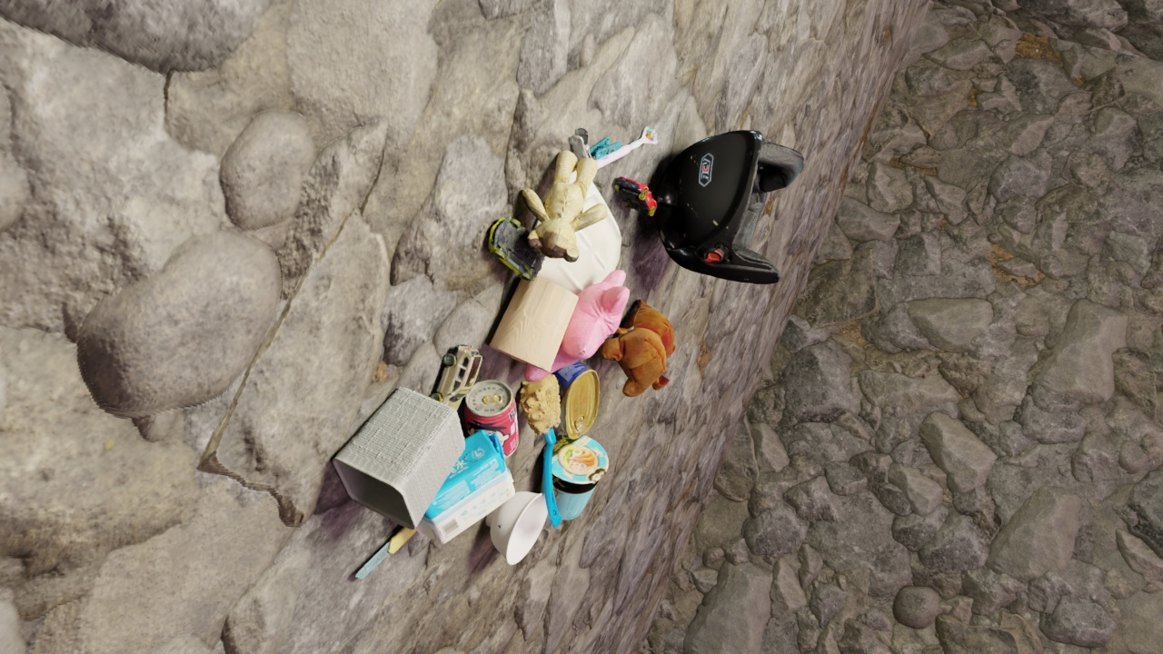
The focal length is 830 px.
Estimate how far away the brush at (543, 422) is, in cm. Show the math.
Edge pixels: (540, 378), (553, 527)
Actual size parallel to the image plane ≈ 22.2 cm
Size in the image = √((553 - 540)² + (527 - 378)²) = 150 px
Depth = focal length · actual size / size in the image = 830 · 22.2 / 150 = 122.8 cm
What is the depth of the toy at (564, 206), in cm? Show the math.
Edge pixels: (568, 150), (568, 261)
Actual size parallel to the image plane ≈ 13.4 cm
Size in the image = 261 - 150 = 111 px
Depth = focal length · actual size / size in the image = 830 · 13.4 / 111 = 100.2 cm
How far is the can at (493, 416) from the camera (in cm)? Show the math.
Edge pixels: (505, 384), (505, 456)
Actual size parallel to the image plane ≈ 9.4 cm
Size in the image = 456 - 384 = 72 px
Depth = focal length · actual size / size in the image = 830 · 9.4 / 72 = 108.4 cm
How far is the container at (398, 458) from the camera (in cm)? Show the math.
Edge pixels: (432, 398), (365, 507)
Actual size parallel to the image plane ≈ 13.8 cm
Size in the image = √((432 - 365)² + (507 - 398)²) = 128 px
Depth = focal length · actual size / size in the image = 830 · 13.8 / 128 = 89.5 cm
